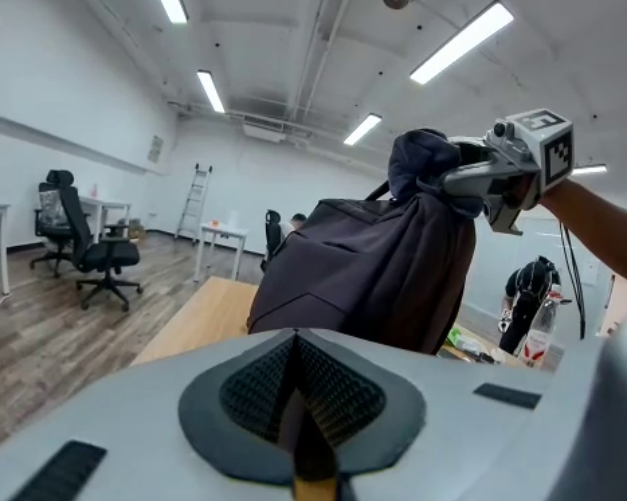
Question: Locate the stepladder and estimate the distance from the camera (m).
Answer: <192, 199>, 4.22 m

